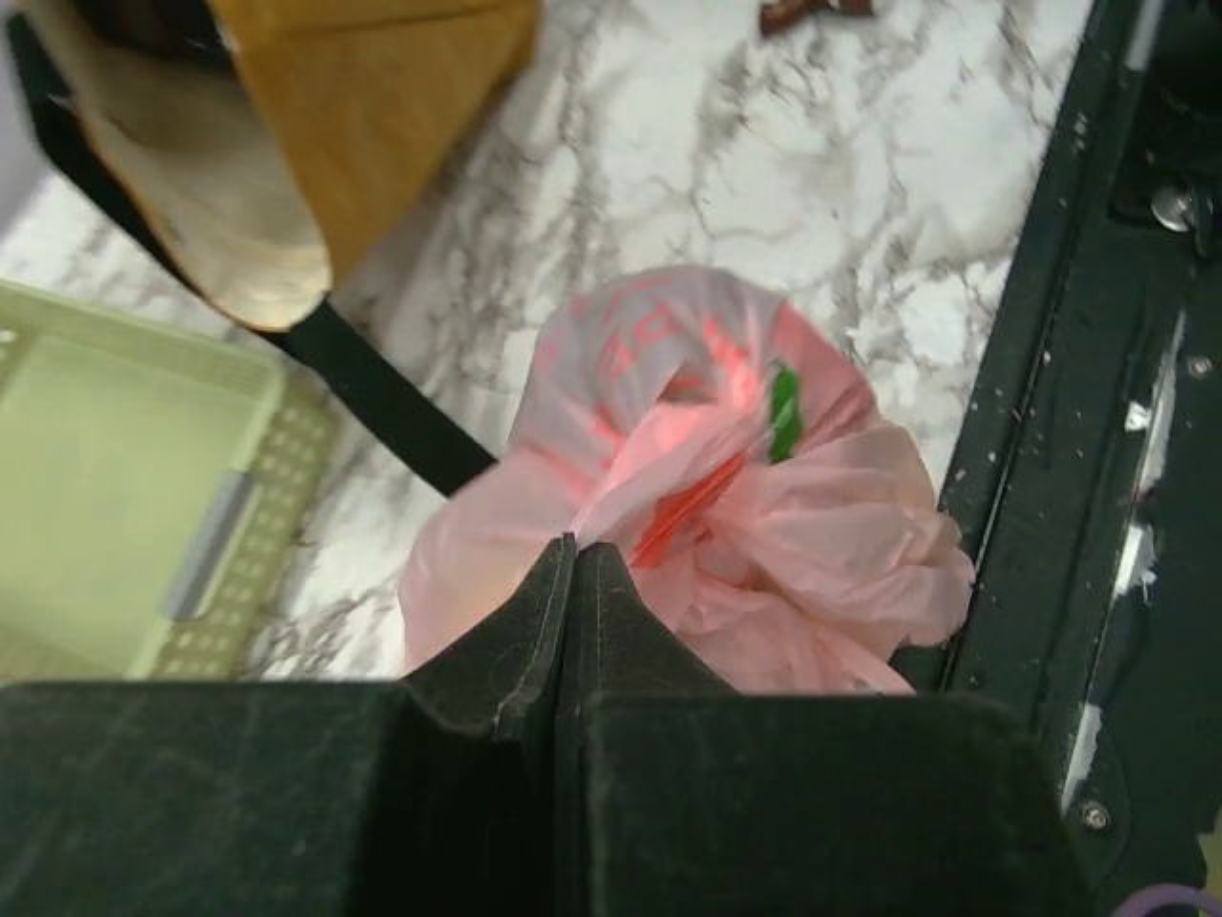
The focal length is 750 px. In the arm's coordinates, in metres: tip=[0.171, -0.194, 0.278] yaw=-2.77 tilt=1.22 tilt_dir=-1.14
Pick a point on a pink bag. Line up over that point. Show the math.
Pink bag: pixel (722, 535)
Where the gripper would land: (695, 667)
Gap right in the picture ≈ 0.027 m
Gap up in the picture ≈ 0.014 m
Picture right, in the arm's axes = (cos(yaw), sin(yaw)) = (cos(-2.77), sin(-2.77)) = (-0.932, -0.363)
Picture up, in the arm's axes = (-sin(yaw), cos(yaw)) = (0.363, -0.932)
Move = gap right * picture right + gap up * picture up = 0.027 * (-0.932, -0.363) + 0.014 * (0.363, -0.932) = (-0.020, -0.023) m
Target = tip + move = (0.171, -0.194) + (-0.020, -0.023) = (0.151, -0.217) m
Length of the move = sqrt((-0.020)^2 + (-0.023)^2) = 0.030 m
Lined up to begin with (within 0.02 m)? 0.030 >= 0.02, so no
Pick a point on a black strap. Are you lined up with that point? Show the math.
Black strap: pixel (430, 444)
Where the gripper would land: (695, 667)
Gap right in the picture ≈ -0.146 m
Gap up in the picture ≈ 0.127 m
Picture right, in the arm's axes = (cos(yaw), sin(yaw)) = (cos(-2.77), sin(-2.77)) = (-0.932, -0.363)
Picture up, in the arm's axes = (-sin(yaw), cos(yaw)) = (0.363, -0.932)
Move = gap right * picture right + gap up * picture up = -0.146 * (-0.932, -0.363) + 0.127 * (0.363, -0.932) = (0.182, -0.065) m
Target = tip + move = (0.171, -0.194) + (0.182, -0.065) = (0.353, -0.259) m
Length of the move = sqrt(0.182^2 + (-0.065)^2) = 0.193 m
Lined up (within 0.02 m)? 0.193 >= 0.02, so no
